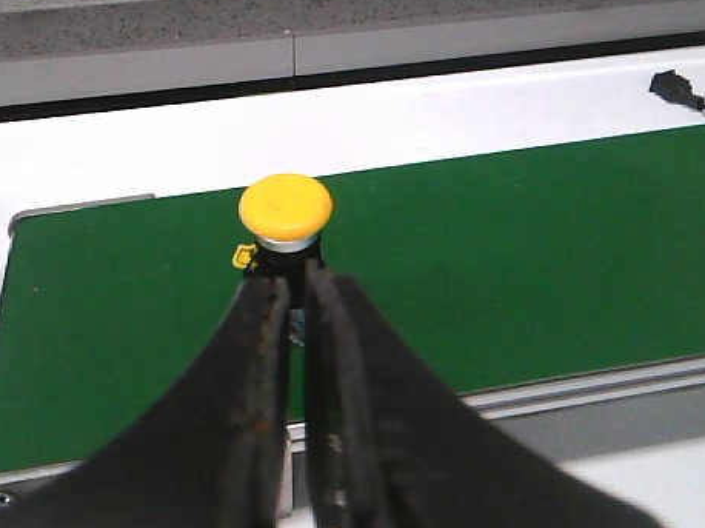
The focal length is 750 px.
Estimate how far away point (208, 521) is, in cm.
5.6
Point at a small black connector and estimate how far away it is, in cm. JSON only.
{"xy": [670, 85], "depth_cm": 58.4}
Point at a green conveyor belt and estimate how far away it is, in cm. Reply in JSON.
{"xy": [533, 264], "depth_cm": 37.4}
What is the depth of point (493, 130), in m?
0.567
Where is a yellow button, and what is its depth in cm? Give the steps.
Location: (284, 208)
Edges: (239, 207), (331, 207)
Size in the image = 331 - 239 = 92 px
True size ~ 4.0 cm
Depth = focal length * true size / size in the image = 750 * 4.0 / 92 = 32.6 cm
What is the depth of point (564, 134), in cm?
56.0
